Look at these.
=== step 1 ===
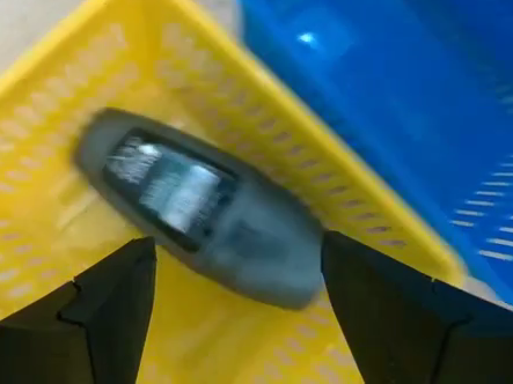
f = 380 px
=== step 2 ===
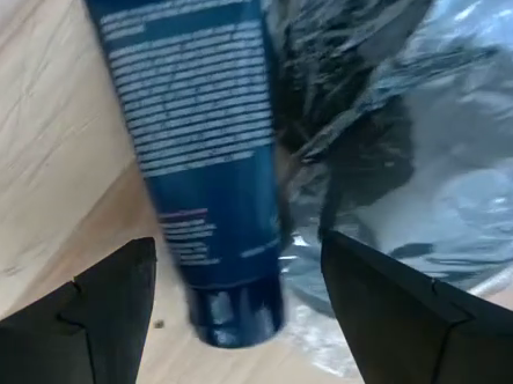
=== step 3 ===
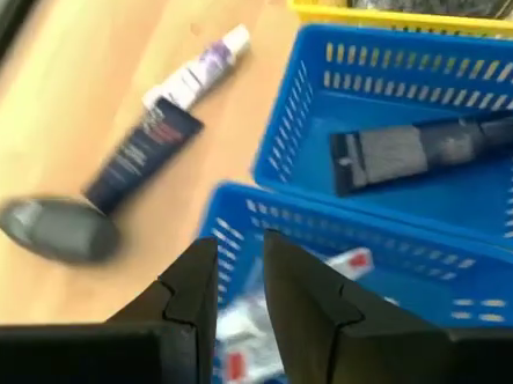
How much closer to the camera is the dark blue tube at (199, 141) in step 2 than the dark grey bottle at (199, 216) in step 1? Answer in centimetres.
4.0 cm
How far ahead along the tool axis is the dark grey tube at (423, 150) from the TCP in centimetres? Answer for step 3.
12.1 cm
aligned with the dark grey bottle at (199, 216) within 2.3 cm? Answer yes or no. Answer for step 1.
yes
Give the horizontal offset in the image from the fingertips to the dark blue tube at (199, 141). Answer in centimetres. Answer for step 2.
left: 1.1 cm
